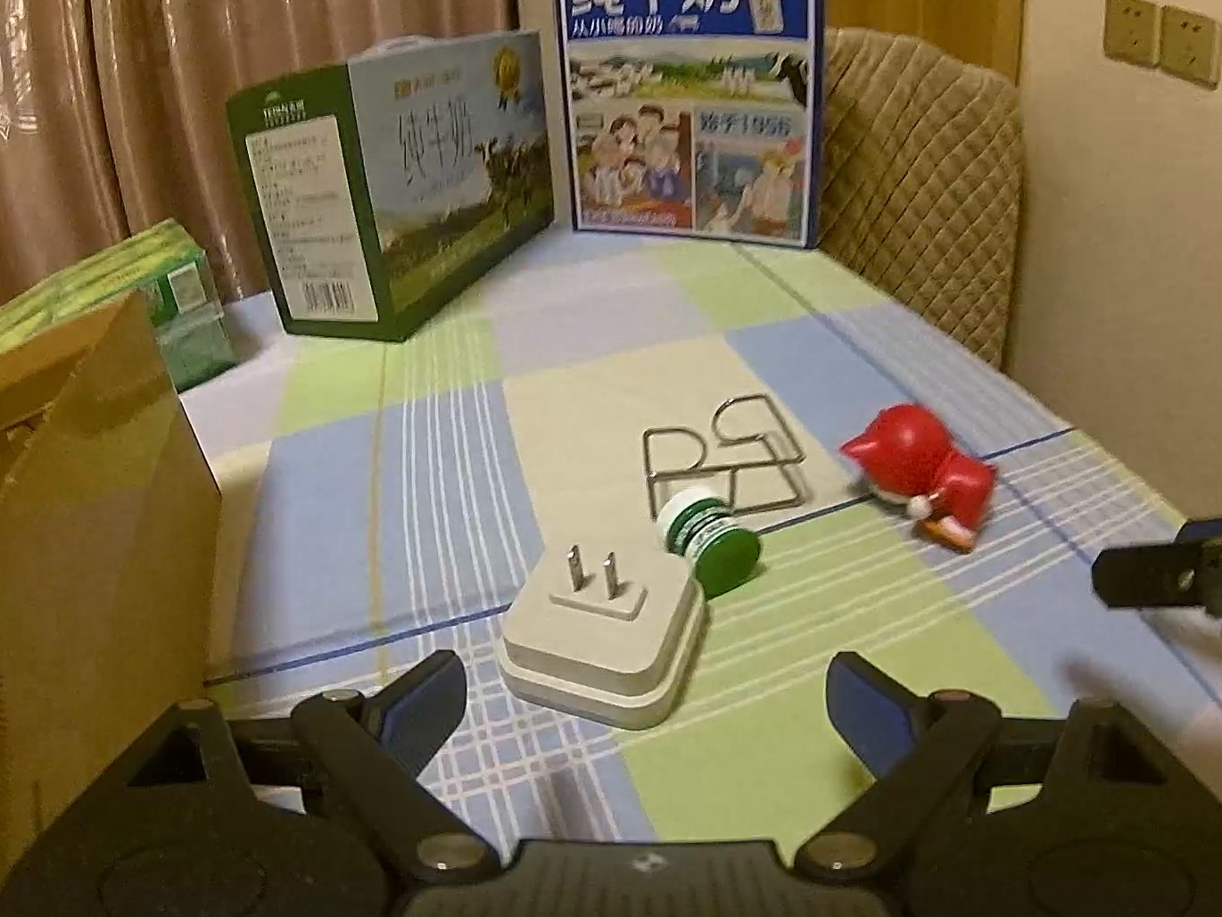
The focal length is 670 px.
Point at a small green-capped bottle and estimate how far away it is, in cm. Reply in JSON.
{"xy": [711, 539], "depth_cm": 25.0}
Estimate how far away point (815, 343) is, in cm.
41.8
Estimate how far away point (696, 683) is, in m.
0.230
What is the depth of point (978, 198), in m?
0.696
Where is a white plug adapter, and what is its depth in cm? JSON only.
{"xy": [601, 641], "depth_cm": 21.3}
